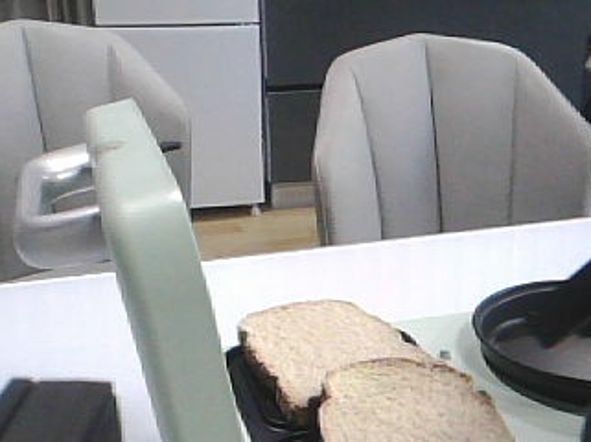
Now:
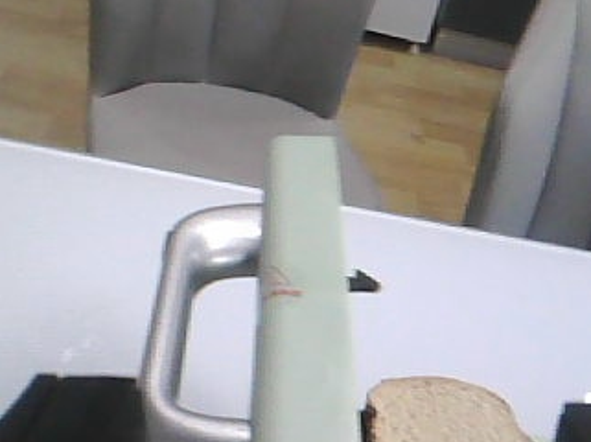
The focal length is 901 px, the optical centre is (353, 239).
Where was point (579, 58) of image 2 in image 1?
[371, 121]
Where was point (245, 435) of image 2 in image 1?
[95, 210]
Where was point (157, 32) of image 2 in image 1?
[2, 231]
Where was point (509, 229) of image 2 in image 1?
hidden
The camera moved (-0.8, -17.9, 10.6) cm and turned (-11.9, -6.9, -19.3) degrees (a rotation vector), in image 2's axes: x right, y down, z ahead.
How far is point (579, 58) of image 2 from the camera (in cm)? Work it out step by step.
Match in image 1: (371, 121)
Lens distortion: small
Without the rotation = (371, 121) rotated by (11.9, 6.9, 19.3) degrees = (556, -44)
Parallax in y = -44 - 58 = -102 px
Pixels from centre = -44 - 239 = -283 px
Depth = (focal length * move down - pixels from centre * move ahead) / parallax = (901 * (-17.9) - (-283) * 10.6) / (-102) = (-16127.9 - (-2999.8)) / (-102) = -13128.1 / (-102) = 128.7 cm
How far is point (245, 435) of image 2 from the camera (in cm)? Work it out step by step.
Match in image 1: (95, 210)
Lens distortion: small
Without the rotation = (95, 210) rotated by (11.9, 6.9, 19.3) degrees = (256, -43)
Parallax in y = -43 - 435 = -478 px
Pixels from centre = -43 - 239 = -282 px
Depth = (focal length * move down - pixels from centre * move ahead) / parallax = (901 * (-17.9) - (-282) * 10.6) / (-478) = (-16127.9 - (-2989.2)) / (-478) = -13138.7 / (-478) = 27.5 cm
